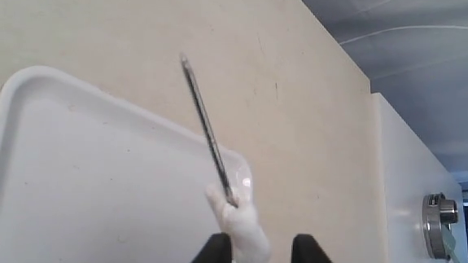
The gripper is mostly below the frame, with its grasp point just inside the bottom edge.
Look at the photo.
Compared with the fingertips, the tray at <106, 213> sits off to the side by 0.110 m to the left.
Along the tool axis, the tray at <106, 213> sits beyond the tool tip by 0.151 m.
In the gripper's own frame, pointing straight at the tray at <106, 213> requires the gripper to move down.
